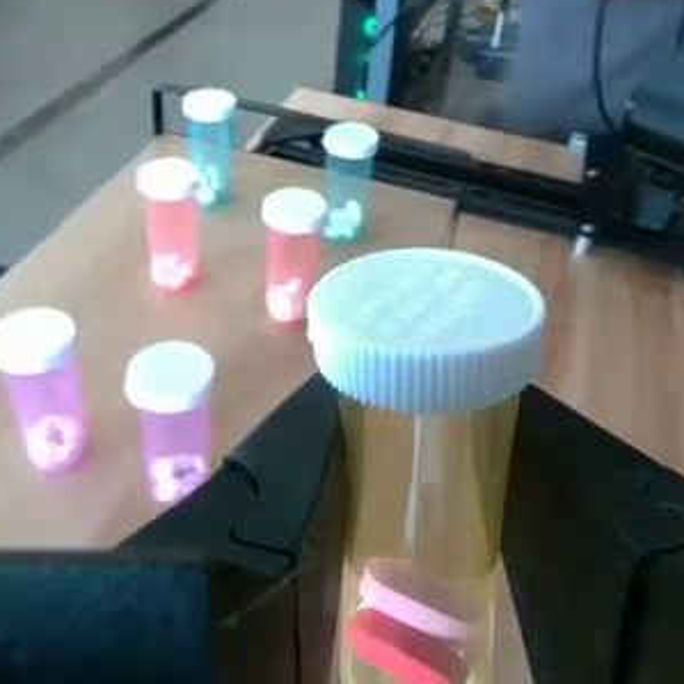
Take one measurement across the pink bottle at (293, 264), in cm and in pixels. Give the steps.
Real size ≈ 6.3 cm
Edge pixels: (293, 188), (293, 321)
Apparent size = 321 − 188 = 133 px
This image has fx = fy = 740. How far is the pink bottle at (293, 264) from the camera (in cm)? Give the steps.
Distance from the camera = focal length × real size ÷ apparent size = 740 × 6.3 ÷ 133 = 35.1 cm
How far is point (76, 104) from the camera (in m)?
2.572
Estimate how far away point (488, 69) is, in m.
2.694
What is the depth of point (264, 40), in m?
3.155
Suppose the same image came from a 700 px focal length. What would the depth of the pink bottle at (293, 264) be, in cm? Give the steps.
Distance from the camera = focal length × real size ÷ apparent size = 700 × 6.3 ÷ 133 = 33.2 cm
